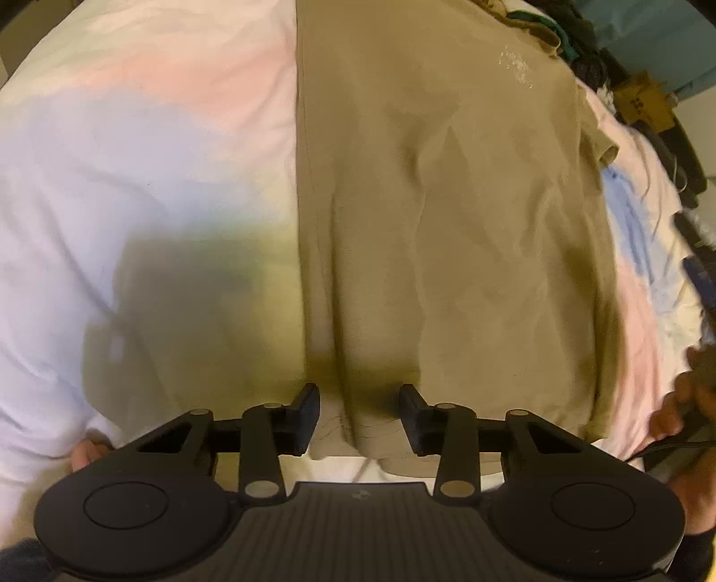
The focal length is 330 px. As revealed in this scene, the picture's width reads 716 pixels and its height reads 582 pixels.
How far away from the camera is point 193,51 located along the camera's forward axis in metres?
0.163

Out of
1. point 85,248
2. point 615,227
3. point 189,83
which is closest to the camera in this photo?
point 85,248

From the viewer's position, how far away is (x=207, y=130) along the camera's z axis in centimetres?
17.0

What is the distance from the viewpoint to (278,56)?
0.631 feet

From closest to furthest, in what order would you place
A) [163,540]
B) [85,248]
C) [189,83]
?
[163,540]
[85,248]
[189,83]

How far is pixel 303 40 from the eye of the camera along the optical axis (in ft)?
0.651

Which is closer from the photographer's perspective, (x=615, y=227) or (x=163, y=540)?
(x=163, y=540)

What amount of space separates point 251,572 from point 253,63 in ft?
0.899

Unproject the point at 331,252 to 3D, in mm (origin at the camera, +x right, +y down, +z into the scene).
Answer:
(-18, -36, 188)

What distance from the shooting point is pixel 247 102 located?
0.181 metres

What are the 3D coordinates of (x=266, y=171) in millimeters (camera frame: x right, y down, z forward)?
(-58, -86, 183)

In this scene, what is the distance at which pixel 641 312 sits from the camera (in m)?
0.341

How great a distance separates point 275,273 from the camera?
0.180 m

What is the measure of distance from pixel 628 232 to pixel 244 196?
0.522 meters

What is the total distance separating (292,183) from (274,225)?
3.0cm

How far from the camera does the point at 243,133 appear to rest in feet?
0.588

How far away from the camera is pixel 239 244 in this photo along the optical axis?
0.173m

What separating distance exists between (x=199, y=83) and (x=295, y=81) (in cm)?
7.0

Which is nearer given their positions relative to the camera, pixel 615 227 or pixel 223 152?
pixel 223 152

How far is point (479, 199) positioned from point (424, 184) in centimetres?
5.0

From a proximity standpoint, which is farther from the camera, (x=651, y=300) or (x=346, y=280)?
(x=651, y=300)

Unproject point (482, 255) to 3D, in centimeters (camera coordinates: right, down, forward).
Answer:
(8.6, -4.3, 22.9)

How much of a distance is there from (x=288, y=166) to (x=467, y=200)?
0.132m
